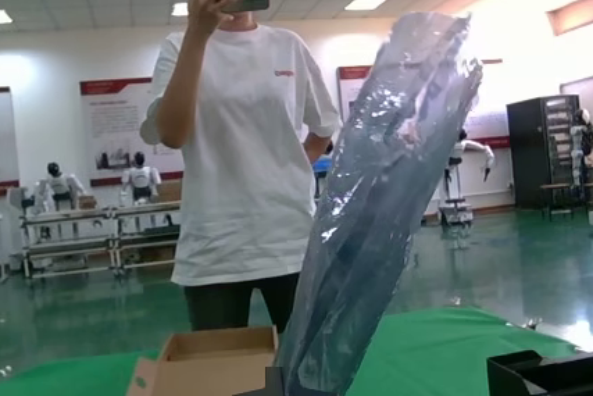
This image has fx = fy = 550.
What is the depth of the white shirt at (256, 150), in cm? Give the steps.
Actual span ≈ 68.0 cm
Edges: (226, 281), (285, 29)
Apparent span = sqrt((285 - 226)^2 + (281 - 29)^2) = 259 px
Depth = focal length * actual span / apparent span = 550 * 68.0 / 259 = 144.4 cm
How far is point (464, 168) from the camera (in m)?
8.834
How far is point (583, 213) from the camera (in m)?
7.949
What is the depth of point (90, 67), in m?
8.457
